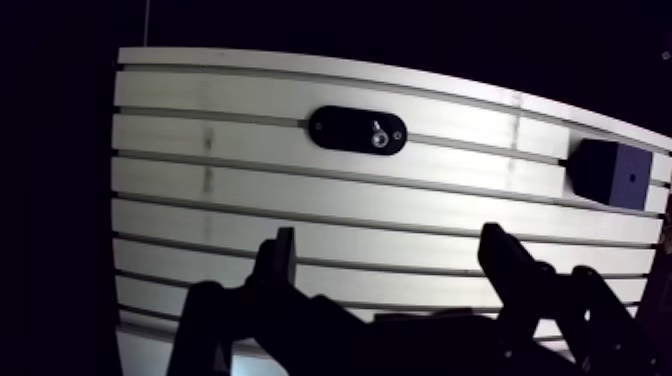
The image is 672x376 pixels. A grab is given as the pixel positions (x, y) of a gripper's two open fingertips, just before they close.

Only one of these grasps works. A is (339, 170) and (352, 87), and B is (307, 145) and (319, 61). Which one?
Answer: A

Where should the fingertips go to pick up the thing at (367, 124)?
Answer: [[354, 161], [361, 97]]

